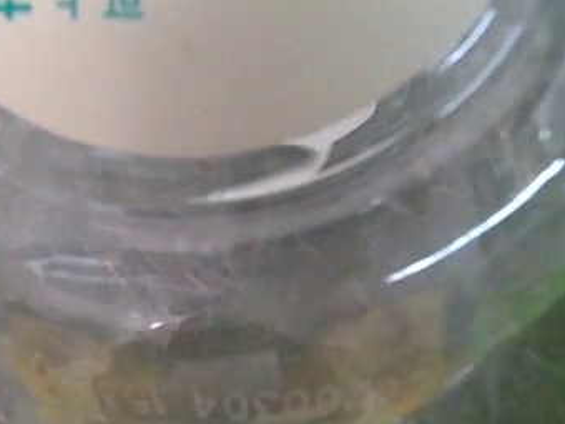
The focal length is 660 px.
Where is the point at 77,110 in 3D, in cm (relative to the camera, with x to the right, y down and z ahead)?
(-1.6, -0.8, 5.1)

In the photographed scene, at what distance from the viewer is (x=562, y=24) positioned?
0.092m

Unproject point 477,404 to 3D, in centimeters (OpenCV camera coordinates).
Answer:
(2.8, 2.8, 9.6)

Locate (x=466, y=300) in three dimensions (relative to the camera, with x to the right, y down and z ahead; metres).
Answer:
(0.023, 0.012, 0.088)

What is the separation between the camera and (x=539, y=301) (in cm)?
9.4

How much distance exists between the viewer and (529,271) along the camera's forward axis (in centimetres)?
9.2

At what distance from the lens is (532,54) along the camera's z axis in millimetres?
91

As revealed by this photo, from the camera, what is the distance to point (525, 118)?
3.57 inches

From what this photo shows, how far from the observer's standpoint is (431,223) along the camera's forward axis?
85 mm

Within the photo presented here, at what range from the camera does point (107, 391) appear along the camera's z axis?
5.5cm

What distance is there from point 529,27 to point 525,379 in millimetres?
47

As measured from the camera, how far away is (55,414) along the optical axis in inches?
2.22

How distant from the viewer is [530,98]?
91 millimetres

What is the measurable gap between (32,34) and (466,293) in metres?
0.062

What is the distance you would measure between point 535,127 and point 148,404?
0.208 ft
